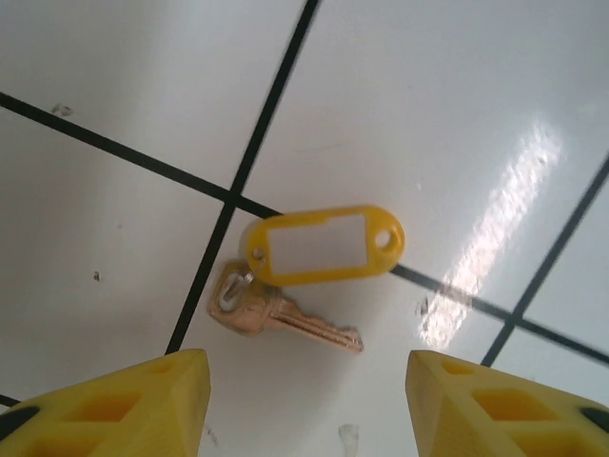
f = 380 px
If the yellow tag at (356, 242) is pushed straight away from the brass key at (261, 308), which way does the yellow tag at (356, 242) slide in the image, right or left? Format: JSON
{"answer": "right"}

If I want a cropped picture showing the yellow tag at (356, 242) without the brass key at (261, 308), should I cut from the right or left side? Format: JSON
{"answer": "left"}

